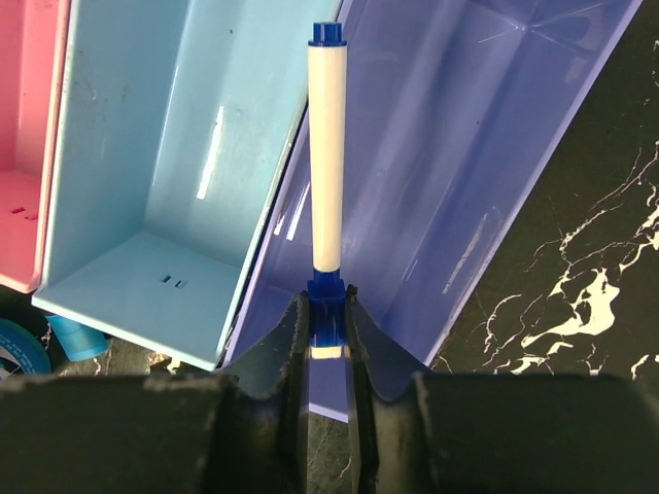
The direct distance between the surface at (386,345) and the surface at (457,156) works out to 12 cm.
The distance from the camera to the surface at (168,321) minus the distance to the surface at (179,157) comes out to -3 cm.
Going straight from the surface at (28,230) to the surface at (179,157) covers 7 cm.
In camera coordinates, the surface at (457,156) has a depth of 19 cm.
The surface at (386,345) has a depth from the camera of 10 cm.
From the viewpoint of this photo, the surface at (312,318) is 13 cm away.
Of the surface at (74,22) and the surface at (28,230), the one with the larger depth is the surface at (28,230).
